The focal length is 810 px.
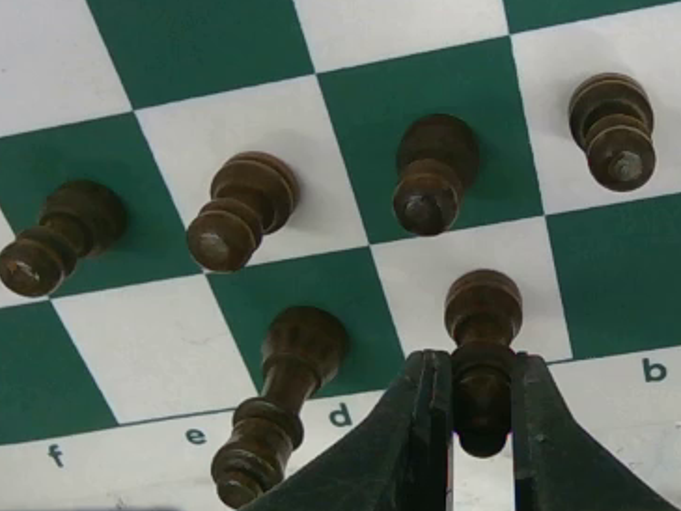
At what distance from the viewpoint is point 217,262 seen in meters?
0.151

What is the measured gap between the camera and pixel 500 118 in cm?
15.2

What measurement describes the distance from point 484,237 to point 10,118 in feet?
0.314

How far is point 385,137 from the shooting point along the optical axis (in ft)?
0.522

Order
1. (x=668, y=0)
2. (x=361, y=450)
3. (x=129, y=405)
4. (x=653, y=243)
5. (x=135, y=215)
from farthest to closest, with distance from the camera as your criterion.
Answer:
1. (x=129, y=405)
2. (x=135, y=215)
3. (x=653, y=243)
4. (x=668, y=0)
5. (x=361, y=450)

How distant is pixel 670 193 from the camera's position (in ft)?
0.497

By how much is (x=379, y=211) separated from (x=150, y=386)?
0.074 metres

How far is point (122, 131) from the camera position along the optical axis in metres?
0.171

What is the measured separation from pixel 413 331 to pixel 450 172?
0.052m

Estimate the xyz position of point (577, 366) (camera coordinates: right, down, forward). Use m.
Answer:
(0.053, 0.025, 0.176)

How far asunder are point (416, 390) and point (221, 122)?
2.86 inches

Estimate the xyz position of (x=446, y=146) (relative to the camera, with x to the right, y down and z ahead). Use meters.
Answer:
(0.020, -0.020, 0.150)

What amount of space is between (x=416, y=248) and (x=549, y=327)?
0.034 m

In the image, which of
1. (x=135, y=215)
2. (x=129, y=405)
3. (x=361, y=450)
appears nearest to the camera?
(x=361, y=450)

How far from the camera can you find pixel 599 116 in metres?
0.137

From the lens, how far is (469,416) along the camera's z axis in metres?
0.132

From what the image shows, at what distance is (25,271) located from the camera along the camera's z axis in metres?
0.160

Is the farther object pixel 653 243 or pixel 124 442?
pixel 124 442

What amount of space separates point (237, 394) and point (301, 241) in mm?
46

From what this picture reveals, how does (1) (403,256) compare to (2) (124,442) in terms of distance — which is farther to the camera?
(2) (124,442)

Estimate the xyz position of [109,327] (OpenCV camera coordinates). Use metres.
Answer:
(-0.050, 0.016, 0.196)

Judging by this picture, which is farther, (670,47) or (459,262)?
(459,262)

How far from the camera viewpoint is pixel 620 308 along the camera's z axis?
0.547ft
